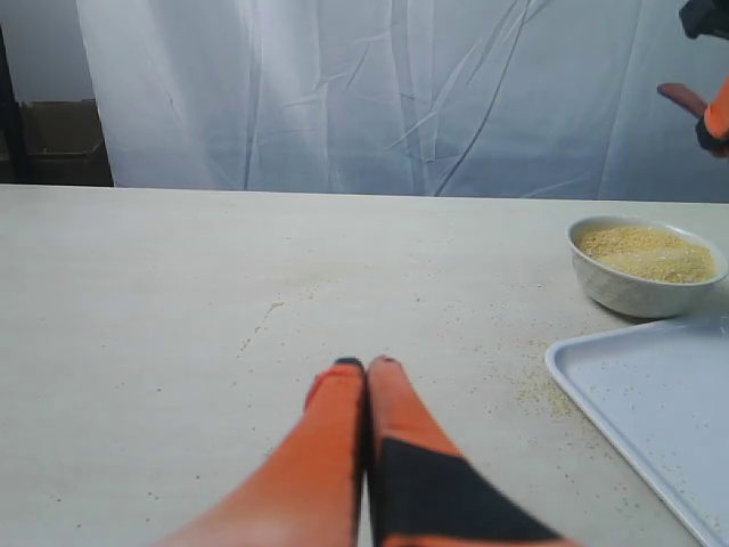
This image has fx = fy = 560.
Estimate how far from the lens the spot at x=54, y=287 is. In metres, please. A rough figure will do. Approximately 0.52 metres.
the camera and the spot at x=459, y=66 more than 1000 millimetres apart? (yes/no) No
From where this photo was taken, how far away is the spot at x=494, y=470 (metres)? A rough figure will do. I'd say 0.35 metres.
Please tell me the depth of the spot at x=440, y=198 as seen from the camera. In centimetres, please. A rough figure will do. 73 centimetres, roughly.
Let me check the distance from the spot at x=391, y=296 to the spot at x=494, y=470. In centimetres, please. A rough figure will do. Roughly 20 centimetres.
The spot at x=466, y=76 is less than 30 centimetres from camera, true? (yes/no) No
